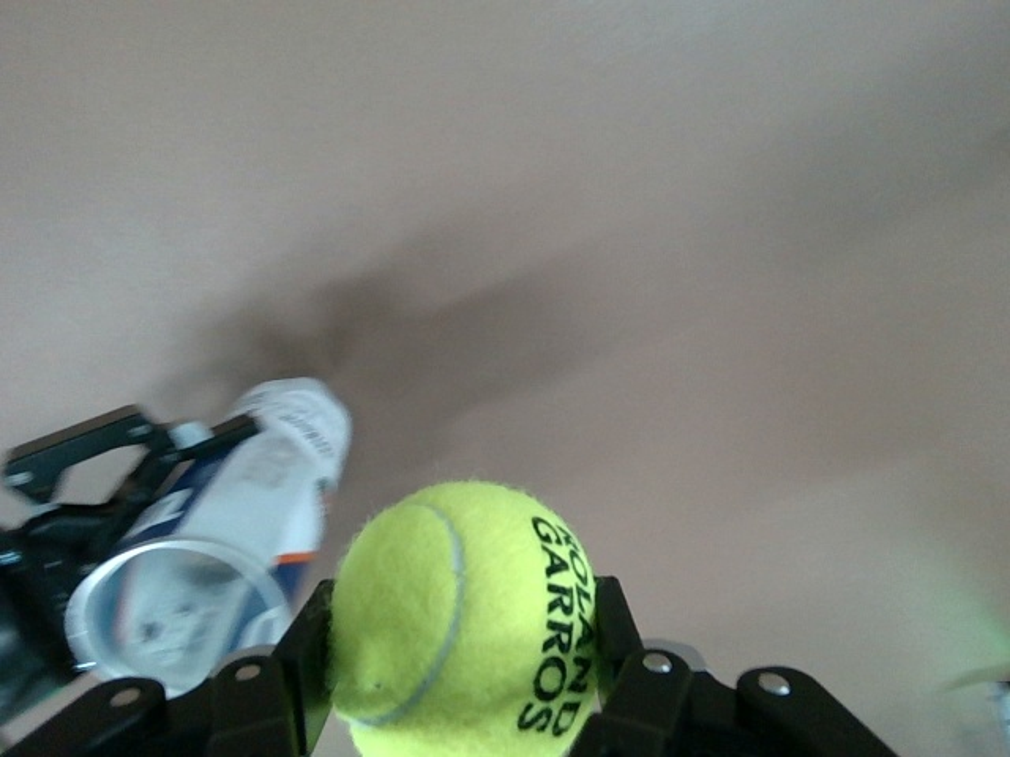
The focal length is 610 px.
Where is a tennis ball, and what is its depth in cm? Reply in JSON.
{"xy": [464, 634], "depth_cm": 11.6}
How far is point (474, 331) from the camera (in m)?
0.421
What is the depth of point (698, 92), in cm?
35.5
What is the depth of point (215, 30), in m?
0.348
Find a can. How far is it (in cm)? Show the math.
Position in the image: (201, 582)
Endpoints: (166, 495), (292, 604)
Size in pixels = √((292 − 166)² + (604 − 495)²) = 167 px
True size ≈ 7.4 cm
Distance = focal length × true size / size in pixels = 610 × 7.4 / 167 = 27.0 cm
